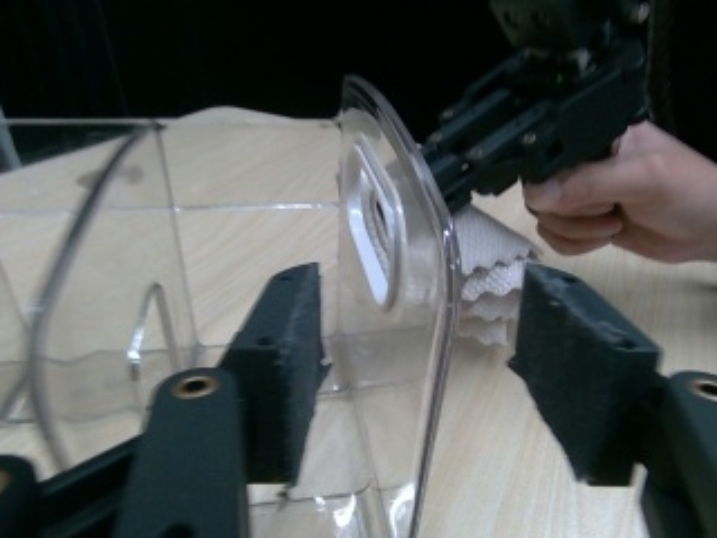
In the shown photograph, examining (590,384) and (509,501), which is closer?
(590,384)

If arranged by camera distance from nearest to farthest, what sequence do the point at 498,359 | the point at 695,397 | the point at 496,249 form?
the point at 695,397, the point at 496,249, the point at 498,359

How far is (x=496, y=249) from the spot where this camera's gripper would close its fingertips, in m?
0.128

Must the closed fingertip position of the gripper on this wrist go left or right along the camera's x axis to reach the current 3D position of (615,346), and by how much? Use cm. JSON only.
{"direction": "right", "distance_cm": 2.2}

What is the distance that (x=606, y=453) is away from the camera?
73 mm

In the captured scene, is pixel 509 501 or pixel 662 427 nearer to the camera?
pixel 662 427

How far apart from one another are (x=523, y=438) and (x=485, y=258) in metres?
0.085

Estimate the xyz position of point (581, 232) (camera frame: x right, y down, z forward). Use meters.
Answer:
(0.123, -0.020, 0.262)

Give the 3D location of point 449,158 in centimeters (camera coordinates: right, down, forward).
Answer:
(4.0, -4.9, 21.3)

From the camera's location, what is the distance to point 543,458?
0.212 m

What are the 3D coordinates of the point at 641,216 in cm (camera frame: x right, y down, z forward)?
(15.0, -2.8, 25.1)

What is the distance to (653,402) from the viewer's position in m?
0.069

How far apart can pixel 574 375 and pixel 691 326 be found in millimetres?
276

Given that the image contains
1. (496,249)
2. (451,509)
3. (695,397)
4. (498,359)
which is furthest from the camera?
(498,359)

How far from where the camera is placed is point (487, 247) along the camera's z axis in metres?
0.227

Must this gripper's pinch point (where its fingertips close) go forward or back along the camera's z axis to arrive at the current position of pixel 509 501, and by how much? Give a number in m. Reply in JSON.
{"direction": "forward", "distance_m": 0.083}

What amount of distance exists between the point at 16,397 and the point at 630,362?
265 millimetres

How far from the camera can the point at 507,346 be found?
275mm

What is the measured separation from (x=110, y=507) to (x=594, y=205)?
252 mm

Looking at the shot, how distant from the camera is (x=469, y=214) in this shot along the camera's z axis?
0.233 meters

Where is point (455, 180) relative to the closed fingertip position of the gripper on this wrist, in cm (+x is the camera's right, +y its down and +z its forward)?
(2.8, -4.5, 9.8)

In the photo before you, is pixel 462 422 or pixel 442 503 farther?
pixel 462 422

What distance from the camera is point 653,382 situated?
0.225ft

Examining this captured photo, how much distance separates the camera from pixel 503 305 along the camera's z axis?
0.771ft

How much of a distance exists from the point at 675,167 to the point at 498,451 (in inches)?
6.57

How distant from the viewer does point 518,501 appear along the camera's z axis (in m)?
0.195
